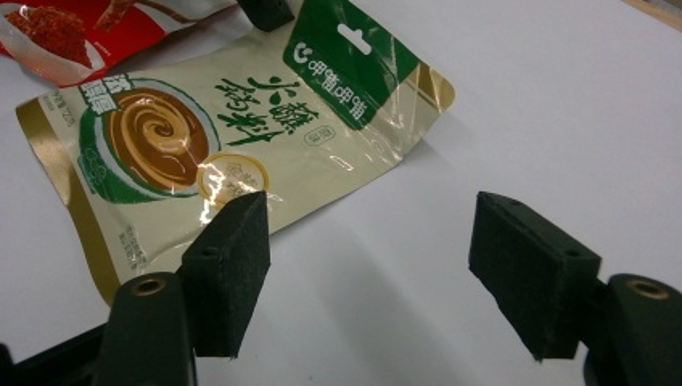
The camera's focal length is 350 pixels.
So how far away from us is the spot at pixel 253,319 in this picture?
12.7cm
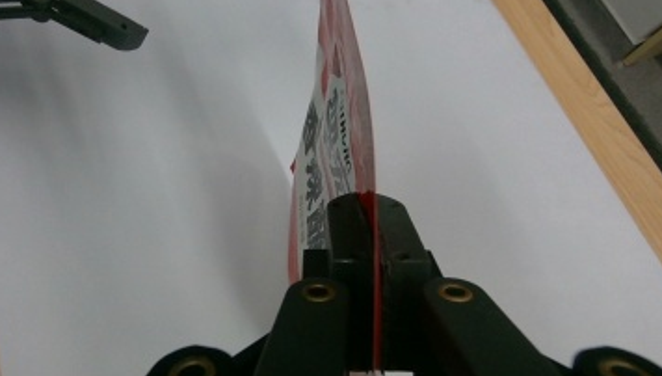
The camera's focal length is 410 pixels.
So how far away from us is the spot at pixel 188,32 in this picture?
35.9cm
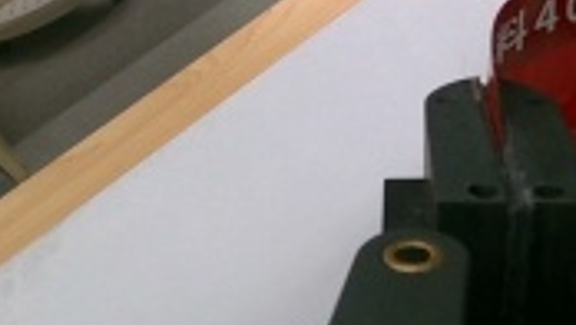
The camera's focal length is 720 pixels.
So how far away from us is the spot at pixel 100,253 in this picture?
41.5cm
